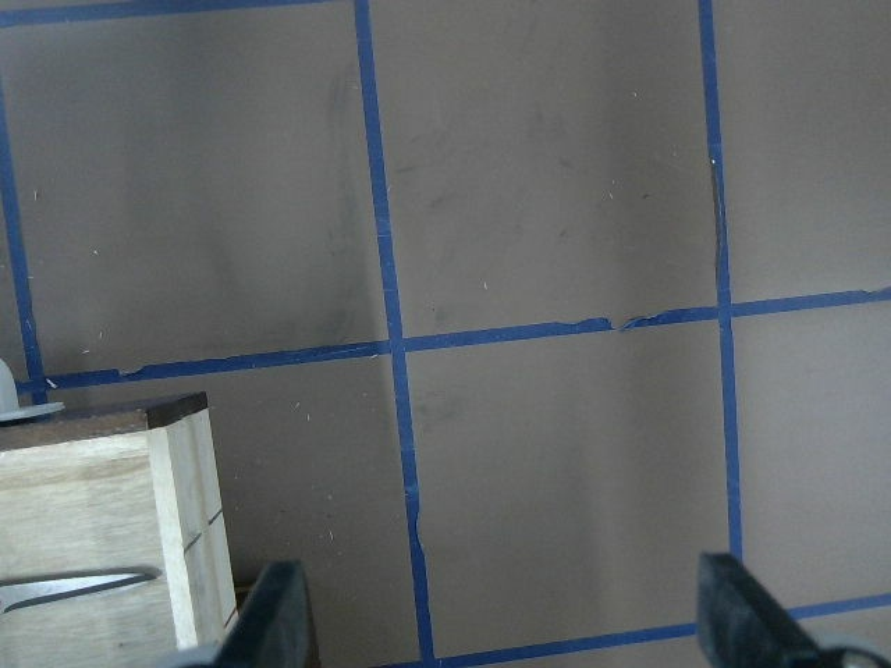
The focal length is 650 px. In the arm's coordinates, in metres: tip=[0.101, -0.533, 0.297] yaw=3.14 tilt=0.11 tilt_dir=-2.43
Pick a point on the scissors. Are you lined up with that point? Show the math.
Scissors: pixel (42, 590)
Going straight down, the gripper lands at: (435, 404)
Error right in the picture ≈ -0.210 m
Error up in the picture ≈ -0.072 m
Picture right, in the arm's axes = (cos(yaw), sin(yaw)) = (cos(3.14), sin(3.14)) = (-1.000, 0.002)
Picture up, in the arm's axes = (-sin(yaw), cos(yaw)) = (-0.002, -1.000)
Move = error right · picture right + error up · picture up = -0.210 · (-1.000, 0.002) + (-0.072) · (-0.002, -1.000) = (0.210, 0.072) m
Goal = tip + move = (0.101, -0.533) + (0.210, 0.072) = (0.311, -0.461) m
Length of the move = √(0.210² + 0.072²) = 0.222 m
Lined up (within 0.02 m)? 0.222 ≥ 0.02, so no
